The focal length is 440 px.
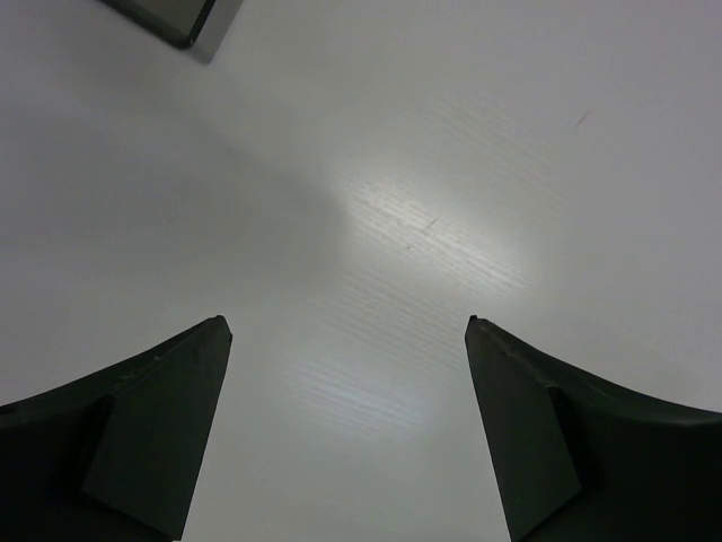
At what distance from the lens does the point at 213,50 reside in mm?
224

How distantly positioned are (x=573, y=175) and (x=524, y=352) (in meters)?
0.214

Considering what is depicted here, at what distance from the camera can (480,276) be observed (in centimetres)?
28.8

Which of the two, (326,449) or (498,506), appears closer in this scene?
(326,449)

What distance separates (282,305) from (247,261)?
34 millimetres

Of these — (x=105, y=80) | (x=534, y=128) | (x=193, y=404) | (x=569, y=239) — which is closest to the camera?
(x=193, y=404)

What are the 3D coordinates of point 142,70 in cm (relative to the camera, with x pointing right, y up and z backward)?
(-11.3, 10.2, -22.1)

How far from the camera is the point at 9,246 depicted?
23.2 centimetres

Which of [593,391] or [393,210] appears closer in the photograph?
[593,391]

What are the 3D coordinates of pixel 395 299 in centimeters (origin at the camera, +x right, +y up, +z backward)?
(1.9, -1.8, -28.1)

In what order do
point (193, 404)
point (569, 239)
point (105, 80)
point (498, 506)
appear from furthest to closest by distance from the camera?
point (498, 506) → point (569, 239) → point (105, 80) → point (193, 404)

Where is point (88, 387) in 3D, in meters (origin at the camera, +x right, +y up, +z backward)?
(-0.054, -0.023, -0.086)

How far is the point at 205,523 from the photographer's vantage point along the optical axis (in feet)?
0.991

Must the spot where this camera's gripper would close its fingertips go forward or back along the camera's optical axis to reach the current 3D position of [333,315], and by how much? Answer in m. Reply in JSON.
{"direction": "forward", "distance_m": 0.128}

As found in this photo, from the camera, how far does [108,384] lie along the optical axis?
8.8cm

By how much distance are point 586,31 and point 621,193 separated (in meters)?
0.103

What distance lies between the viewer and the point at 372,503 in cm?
32.3

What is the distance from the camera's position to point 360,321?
0.281 metres

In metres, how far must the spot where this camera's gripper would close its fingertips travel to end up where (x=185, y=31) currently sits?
0.127

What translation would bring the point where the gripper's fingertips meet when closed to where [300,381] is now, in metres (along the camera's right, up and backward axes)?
(-0.035, -0.052, -0.136)

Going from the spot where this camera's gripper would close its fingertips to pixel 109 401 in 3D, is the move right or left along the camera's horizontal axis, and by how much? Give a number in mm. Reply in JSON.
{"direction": "left", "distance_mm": 40}

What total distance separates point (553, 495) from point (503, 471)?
3.1 centimetres

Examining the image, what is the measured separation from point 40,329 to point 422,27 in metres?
0.271

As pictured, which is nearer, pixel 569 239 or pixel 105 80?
pixel 105 80

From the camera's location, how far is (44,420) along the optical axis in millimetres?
65

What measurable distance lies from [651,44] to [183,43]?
26.8cm

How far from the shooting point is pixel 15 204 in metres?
0.228
